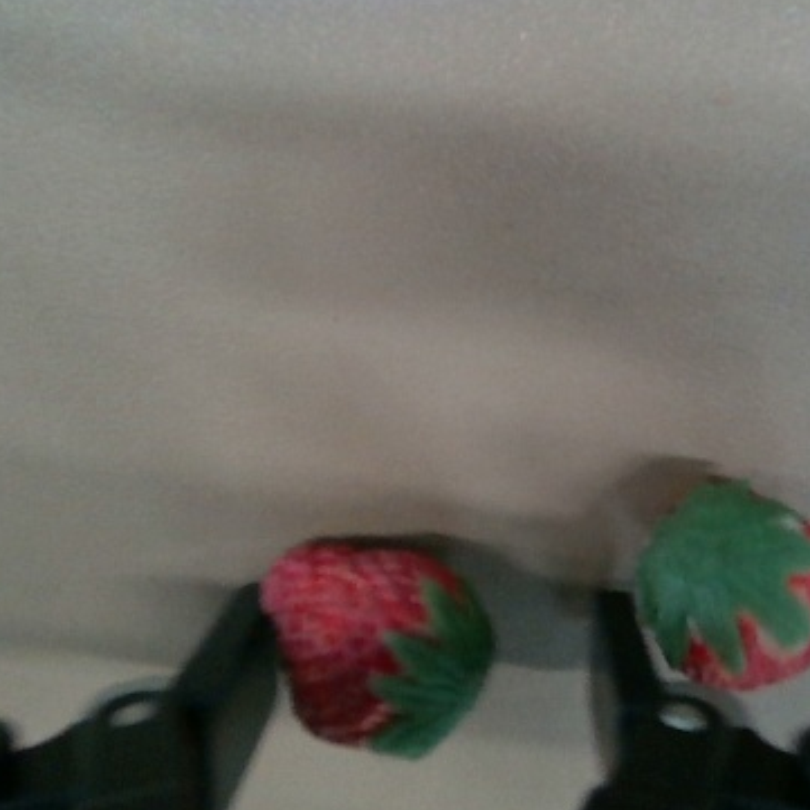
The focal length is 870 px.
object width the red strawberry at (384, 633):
33 mm
